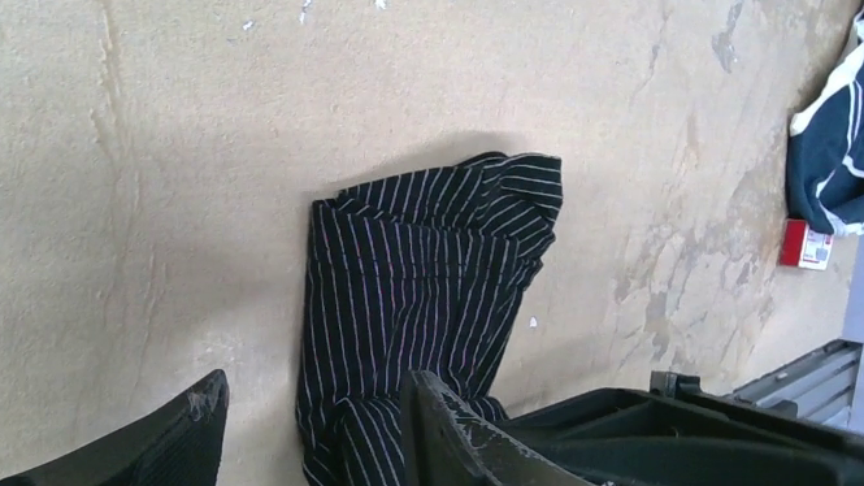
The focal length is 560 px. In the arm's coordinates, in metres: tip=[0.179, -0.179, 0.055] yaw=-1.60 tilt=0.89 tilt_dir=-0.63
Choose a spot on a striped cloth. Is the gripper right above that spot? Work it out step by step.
Striped cloth: pixel (429, 238)
Where the gripper would land: (247, 346)
Error right in the image ≈ 0.074 m
Error up in the image ≈ 0.034 m
Image right, in the arm's axes = (cos(yaw), sin(yaw)) = (cos(-1.60), sin(-1.60)) = (-0.029, -1.000)
Image up, in the arm's axes = (-sin(yaw), cos(yaw)) = (1.000, -0.029)
Move = error right × image right + error up × image up = 0.074 × (-0.029, -1.000) + 0.034 × (1.000, -0.029) = (0.032, -0.075) m
New position = tip + move = (0.179, -0.179) + (0.032, -0.075) = (0.211, -0.254) m
Distance to move = √(0.032² + (-0.075)²) = 0.082 m
Lined up (within 0.02 m)? 0.082 ≥ 0.02, so no
